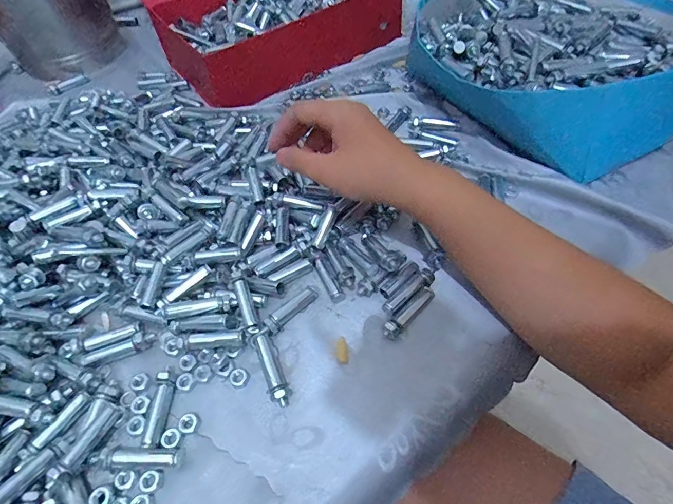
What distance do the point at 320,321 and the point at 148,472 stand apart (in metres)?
0.15

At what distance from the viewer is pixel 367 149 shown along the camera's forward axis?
11.41 inches

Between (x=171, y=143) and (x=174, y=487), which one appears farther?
(x=171, y=143)

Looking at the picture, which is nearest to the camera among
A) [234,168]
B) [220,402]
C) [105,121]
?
[220,402]

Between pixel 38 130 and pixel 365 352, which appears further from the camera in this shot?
pixel 38 130

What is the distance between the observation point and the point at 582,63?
37.4 centimetres

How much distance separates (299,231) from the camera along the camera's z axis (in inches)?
14.40

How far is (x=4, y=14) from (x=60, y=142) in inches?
9.68

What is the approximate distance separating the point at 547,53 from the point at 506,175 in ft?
0.40

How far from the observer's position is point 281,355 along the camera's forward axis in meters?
0.30

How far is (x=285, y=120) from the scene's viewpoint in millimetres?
313

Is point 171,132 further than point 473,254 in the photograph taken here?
Yes

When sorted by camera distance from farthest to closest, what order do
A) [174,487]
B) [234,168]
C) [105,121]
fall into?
[105,121] → [234,168] → [174,487]

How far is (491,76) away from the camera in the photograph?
385 mm

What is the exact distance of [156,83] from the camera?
543 mm

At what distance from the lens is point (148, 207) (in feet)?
1.21

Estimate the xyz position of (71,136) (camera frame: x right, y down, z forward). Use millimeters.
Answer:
(-299, -131, 448)

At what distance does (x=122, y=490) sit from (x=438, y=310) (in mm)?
251

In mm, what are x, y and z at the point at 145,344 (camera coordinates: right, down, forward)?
(-148, 72, 307)

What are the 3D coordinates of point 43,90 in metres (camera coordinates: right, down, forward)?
(-0.404, -0.223, 0.548)

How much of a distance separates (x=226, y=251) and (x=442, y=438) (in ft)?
0.73

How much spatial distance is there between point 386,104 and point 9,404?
1.485 ft

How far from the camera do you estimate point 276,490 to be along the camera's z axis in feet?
0.82
